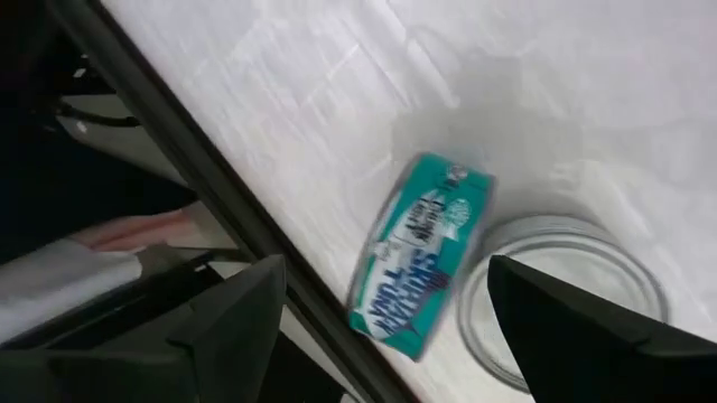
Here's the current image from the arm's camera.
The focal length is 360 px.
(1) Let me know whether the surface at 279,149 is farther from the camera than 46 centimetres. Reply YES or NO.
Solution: NO.
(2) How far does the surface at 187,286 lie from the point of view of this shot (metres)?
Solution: 1.217 metres.
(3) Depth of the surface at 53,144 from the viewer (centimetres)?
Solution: 107.3 centimetres.
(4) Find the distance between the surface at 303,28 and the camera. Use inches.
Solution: 7.6 inches.
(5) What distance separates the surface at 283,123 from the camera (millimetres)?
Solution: 212 millimetres.
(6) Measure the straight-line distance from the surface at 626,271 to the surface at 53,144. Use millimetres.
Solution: 1401 millimetres.
